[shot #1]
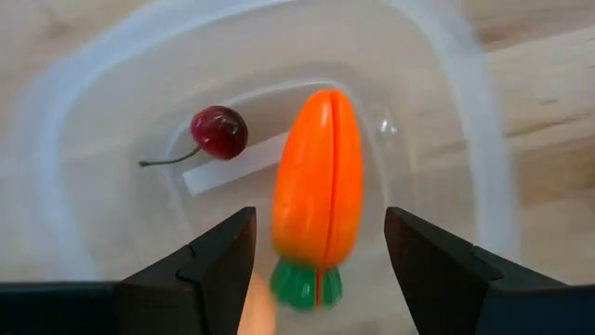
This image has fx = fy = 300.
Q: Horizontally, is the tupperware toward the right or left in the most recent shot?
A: left
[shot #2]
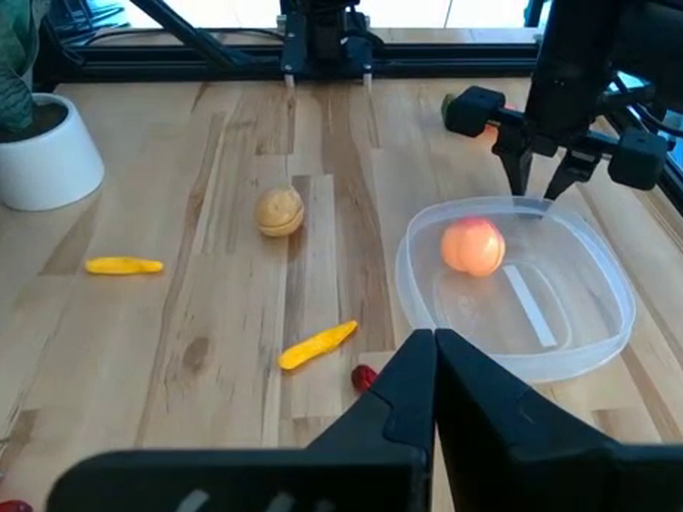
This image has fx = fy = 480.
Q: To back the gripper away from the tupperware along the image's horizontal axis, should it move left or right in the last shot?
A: left
